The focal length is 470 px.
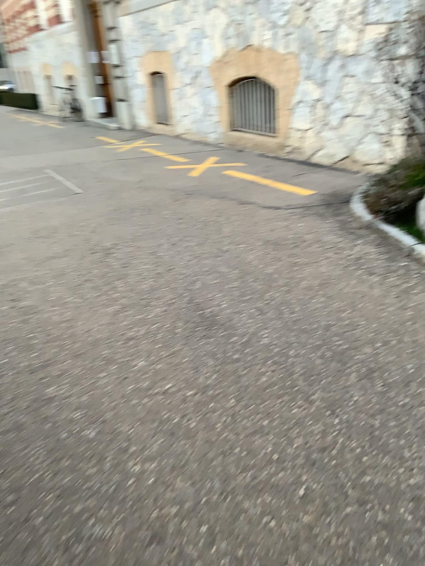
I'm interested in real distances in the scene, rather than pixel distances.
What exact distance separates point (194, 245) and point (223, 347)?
59.8 inches

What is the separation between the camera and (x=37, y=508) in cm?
162

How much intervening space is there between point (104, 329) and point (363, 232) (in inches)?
82.4

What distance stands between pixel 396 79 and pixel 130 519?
3.64 metres

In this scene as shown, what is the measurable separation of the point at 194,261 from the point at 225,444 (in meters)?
1.86

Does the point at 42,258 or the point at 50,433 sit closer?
the point at 50,433

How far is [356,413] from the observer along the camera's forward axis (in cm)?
185

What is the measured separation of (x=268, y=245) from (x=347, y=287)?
3.01 ft

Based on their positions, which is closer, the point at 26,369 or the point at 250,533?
the point at 250,533

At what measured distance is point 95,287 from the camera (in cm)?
325

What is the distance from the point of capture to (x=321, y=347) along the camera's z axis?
90.1 inches

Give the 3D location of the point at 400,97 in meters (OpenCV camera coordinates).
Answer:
(1.48, -1.40, 3.65)

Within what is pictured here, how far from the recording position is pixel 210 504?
61.0 inches

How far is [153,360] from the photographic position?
2354mm

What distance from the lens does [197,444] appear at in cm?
180

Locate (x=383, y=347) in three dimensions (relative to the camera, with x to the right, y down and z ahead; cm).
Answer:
(82, 34, 223)

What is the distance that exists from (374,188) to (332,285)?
4.19 ft

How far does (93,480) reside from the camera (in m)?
1.70

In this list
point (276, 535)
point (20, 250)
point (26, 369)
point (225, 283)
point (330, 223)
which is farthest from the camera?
point (20, 250)

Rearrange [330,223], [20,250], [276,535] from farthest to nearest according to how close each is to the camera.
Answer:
[20,250] > [330,223] > [276,535]

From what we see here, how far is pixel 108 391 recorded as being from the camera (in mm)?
2162

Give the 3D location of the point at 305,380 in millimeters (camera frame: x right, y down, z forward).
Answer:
(416, 459, 2072)

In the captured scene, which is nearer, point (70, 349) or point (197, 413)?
point (197, 413)
